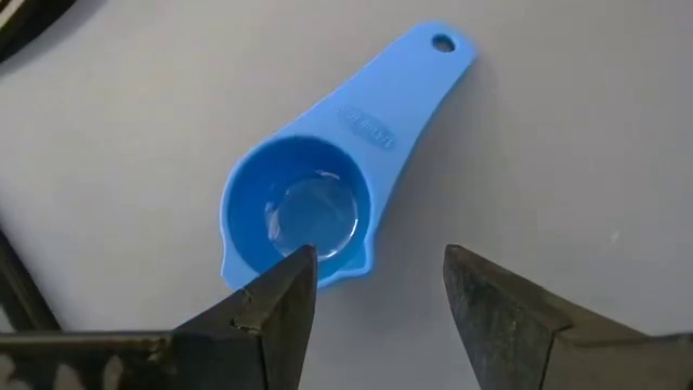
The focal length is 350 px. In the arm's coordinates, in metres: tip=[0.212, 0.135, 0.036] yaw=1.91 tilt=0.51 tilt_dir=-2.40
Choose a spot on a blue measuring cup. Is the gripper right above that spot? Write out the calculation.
Blue measuring cup: at (309, 211)
Going straight down, the gripper lands at: (397, 252)
Offset right in the picture ≈ -0.039 m
Offset up in the picture ≈ 0.019 m
Picture right, in the arm's axes = (cos(yaw), sin(yaw)) = (cos(1.91), sin(1.91)) = (-0.333, 0.943)
Picture up, in the arm's axes = (-sin(yaw), cos(yaw)) = (-0.943, -0.333)
Move = offset right × picture right + offset up × picture up = -0.039 × (-0.333, 0.943) + 0.019 × (-0.943, -0.333) = (-0.005, -0.043) m
Goal = tip + move = (0.212, 0.135) + (-0.005, -0.043) = (0.207, 0.092) m
Distance to move = √((-0.005)² + (-0.043)²) = 0.043 m
Lined up (within 0.02 m)? 0.043 ≥ 0.02, so no
